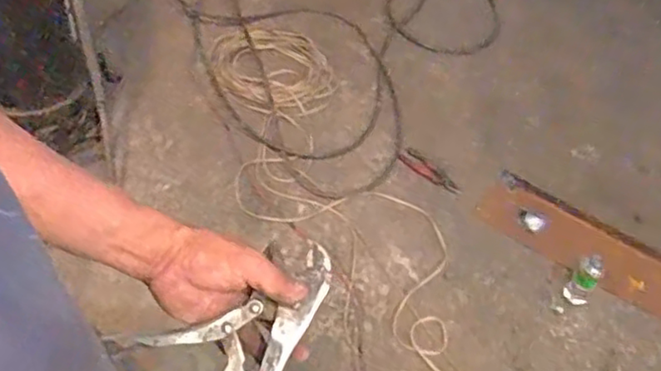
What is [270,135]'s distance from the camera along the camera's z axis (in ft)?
6.030

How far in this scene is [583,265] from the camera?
1513 mm

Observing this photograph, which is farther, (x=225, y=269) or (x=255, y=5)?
(x=255, y=5)

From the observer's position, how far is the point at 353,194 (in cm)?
174.1

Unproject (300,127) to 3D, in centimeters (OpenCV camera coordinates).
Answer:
(-8.5, -16.6, 185.2)

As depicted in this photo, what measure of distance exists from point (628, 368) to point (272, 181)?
0.965m

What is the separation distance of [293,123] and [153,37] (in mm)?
582

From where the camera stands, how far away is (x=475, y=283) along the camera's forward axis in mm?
1586

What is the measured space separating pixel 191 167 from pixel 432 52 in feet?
2.977

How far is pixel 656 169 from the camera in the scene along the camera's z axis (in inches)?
77.24

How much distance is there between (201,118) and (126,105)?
24.8cm

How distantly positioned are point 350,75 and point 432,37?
381 millimetres

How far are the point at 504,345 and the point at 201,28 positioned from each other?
1.305 meters

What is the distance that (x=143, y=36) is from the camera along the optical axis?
2065mm

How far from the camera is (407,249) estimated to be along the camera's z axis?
1.645 metres

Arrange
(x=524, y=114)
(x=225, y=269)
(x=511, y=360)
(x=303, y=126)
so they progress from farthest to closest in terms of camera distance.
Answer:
(x=524, y=114), (x=303, y=126), (x=511, y=360), (x=225, y=269)

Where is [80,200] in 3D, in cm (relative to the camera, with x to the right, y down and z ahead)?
(-18.6, 1.1, 48.0)

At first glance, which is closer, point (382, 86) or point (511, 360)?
point (511, 360)

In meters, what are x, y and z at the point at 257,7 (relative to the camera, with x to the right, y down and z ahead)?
(-0.248, -0.605, 2.194)

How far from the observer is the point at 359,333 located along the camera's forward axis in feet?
4.867

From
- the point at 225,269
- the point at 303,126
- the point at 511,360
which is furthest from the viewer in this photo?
the point at 303,126

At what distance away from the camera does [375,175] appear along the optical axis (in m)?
1.779

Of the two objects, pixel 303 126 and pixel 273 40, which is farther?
pixel 273 40
